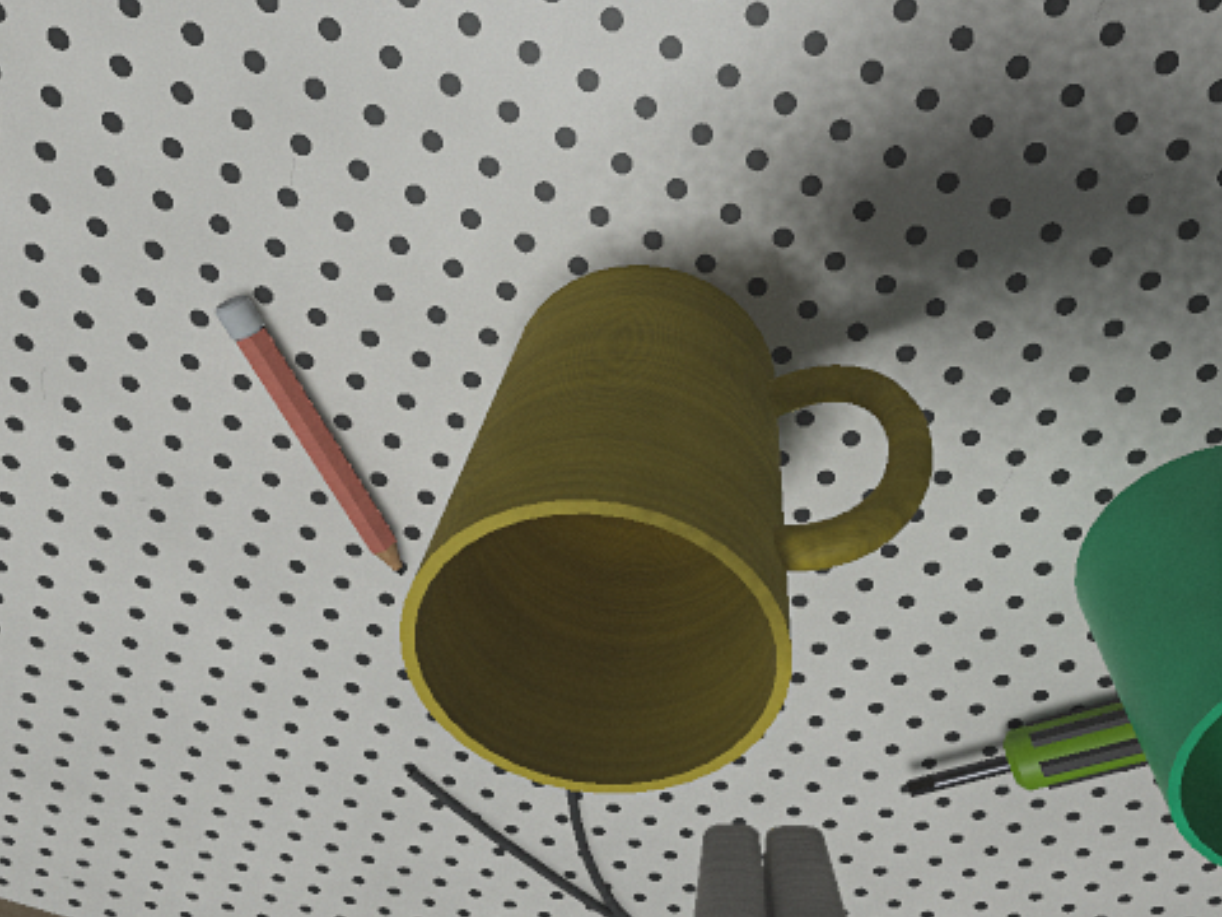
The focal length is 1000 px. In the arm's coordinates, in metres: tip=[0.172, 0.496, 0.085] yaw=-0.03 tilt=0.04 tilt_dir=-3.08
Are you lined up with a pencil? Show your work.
Pencil: at (309, 426)
Going straight down, the gripper lands at: (750, 283)
Gap right in the image ≈ -0.131 m
Gap up in the image ≈ -0.048 m
Image right, in the arm's axes = (cos(yaw), sin(yaw)) = (cos(-0.03), sin(-0.03)) = (1.000, -0.030)
Image up, in the arm's axes = (-sin(yaw), cos(yaw)) = (0.030, 1.000)
Move = gap right × image right + gap up × image up = -0.131 × (1.000, -0.030) + (-0.048) × (0.030, 1.000) = (-0.132, -0.044) m
New position = tip + move = (0.172, 0.496) + (-0.132, -0.044) = (0.040, 0.452) m
Length of the move = √((-0.132)² + (-0.044)²) = 0.139 m
Lined up (within 0.02 m)? 0.139 ≥ 0.02, so no
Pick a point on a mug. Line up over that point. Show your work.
Mug: at (622, 602)
Going straight down, the gripper lands at: (750, 283)
Gap right in the image ≈ -0.031 m
Gap up in the image ≈ -0.072 m
Image right, in the arm's axes = (cos(yaw), sin(yaw)) = (cos(-0.03), sin(-0.03)) = (1.000, -0.030)
Image up, in the arm's axes = (-sin(yaw), cos(yaw)) = (0.030, 1.000)
Move = gap right × image right + gap up × image up = -0.031 × (1.000, -0.030) + (-0.072) × (0.030, 1.000) = (-0.033, -0.071) m
New position = tip + move = (0.172, 0.496) + (-0.033, -0.071) = (0.139, 0.425) m
Length of the move = √((-0.033)² + (-0.071)²) = 0.078 m
Lined up before the move (within 0.02 m)? 0.078 ≥ 0.02, so no
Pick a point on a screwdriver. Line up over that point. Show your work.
Screwdriver: at (1052, 752)
Going straight down, the gripper lands at: (750, 283)
Gap right in the image ≈ 0.113 m
Gap up in the image ≈ -0.162 m
Image right, in the arm's axes = (cos(yaw), sin(yaw)) = (cos(-0.03), sin(-0.03)) = (1.000, -0.030)
Image up, in the arm's axes = (-sin(yaw), cos(yaw)) = (0.030, 1.000)
Move = gap right × image right + gap up × image up = 0.113 × (1.000, -0.030) + (-0.162) × (0.030, 1.000) = (0.108, -0.165) m
New position = tip + move = (0.172, 0.496) + (0.108, -0.165) = (0.280, 0.331) m
Length of the move = √(0.108² + (-0.165)²) = 0.197 m
Lined up before the move (within 0.02 m)? 0.197 ≥ 0.02, so no
